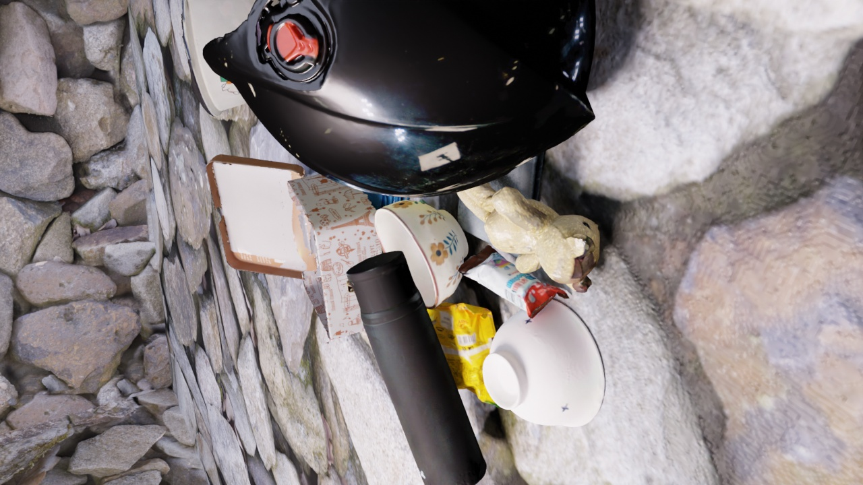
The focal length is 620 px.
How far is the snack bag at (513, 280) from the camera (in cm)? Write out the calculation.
Endpoints: (460, 267), (568, 297)
Physical size: about 10.0 cm
Size in pixels = sqrt((568 - 460)^2 + (297 - 267)^2) = 112 px
Distance from the camera = focal length * physical size / size in pixels = 620 * 10.0 / 112 = 55.4 cm
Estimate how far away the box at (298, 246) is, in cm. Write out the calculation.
Endpoints: (331, 180), (331, 338)
Physical size: about 20.3 cm
Size in pixels = 338 - 180 = 158 px
Distance from the camera = focal length * physical size / size in pixels = 620 * 20.3 / 158 = 79.7 cm
